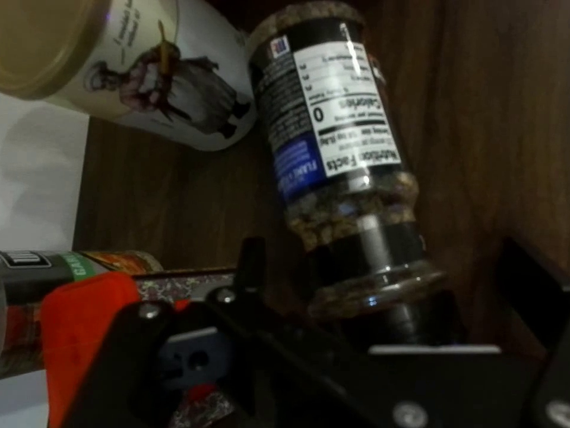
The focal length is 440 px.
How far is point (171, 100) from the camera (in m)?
0.17
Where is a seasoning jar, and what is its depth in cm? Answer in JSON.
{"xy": [348, 186], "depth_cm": 14.5}
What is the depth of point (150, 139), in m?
0.26
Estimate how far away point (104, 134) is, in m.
0.28
